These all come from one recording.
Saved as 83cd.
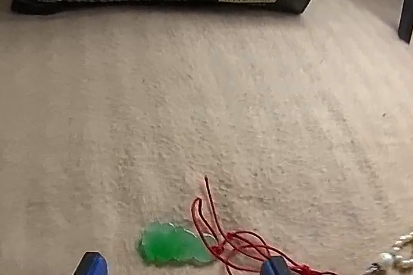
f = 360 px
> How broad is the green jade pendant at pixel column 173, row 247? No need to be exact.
approximately 2 cm
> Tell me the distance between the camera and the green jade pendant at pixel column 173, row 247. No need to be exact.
approximately 15 cm
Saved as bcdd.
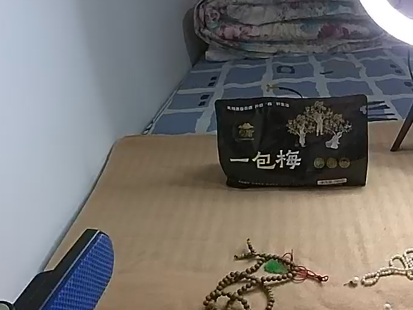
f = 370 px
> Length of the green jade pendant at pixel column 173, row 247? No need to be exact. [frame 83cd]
approximately 3 cm
